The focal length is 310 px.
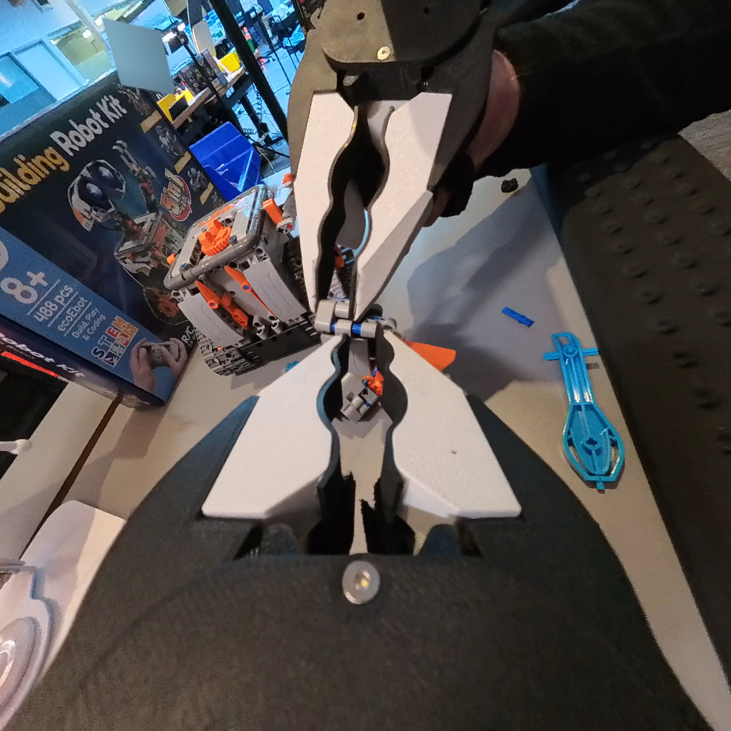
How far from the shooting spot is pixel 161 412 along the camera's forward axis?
349 millimetres

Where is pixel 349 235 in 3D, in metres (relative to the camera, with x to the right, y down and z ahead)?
(-0.009, -0.077, 0.185)

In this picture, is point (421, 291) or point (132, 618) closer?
point (132, 618)

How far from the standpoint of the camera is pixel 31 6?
457.1 centimetres

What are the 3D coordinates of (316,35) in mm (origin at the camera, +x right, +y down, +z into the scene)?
(-23, -160, 151)

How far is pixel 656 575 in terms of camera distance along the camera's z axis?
136mm

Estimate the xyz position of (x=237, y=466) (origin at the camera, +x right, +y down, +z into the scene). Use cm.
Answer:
(-2.9, 2.3, 7.2)

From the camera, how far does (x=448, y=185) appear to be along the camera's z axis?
0.511ft

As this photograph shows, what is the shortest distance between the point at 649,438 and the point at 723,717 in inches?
3.89

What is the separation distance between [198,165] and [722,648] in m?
0.613

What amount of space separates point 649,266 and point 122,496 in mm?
461

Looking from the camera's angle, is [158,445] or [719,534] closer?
[719,534]

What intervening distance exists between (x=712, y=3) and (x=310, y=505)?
1.176ft

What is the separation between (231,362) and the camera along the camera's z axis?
0.299 meters

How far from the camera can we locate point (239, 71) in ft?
8.621

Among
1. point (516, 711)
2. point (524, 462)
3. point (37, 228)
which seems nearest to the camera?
point (516, 711)

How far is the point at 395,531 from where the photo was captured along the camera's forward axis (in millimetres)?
187

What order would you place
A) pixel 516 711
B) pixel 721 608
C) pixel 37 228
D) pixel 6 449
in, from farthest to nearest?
1. pixel 37 228
2. pixel 6 449
3. pixel 721 608
4. pixel 516 711

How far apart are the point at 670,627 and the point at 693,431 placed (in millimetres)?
81

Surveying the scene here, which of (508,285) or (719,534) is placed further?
(508,285)

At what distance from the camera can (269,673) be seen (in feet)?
0.133

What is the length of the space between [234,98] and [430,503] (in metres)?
3.579

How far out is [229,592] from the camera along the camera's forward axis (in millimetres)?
48
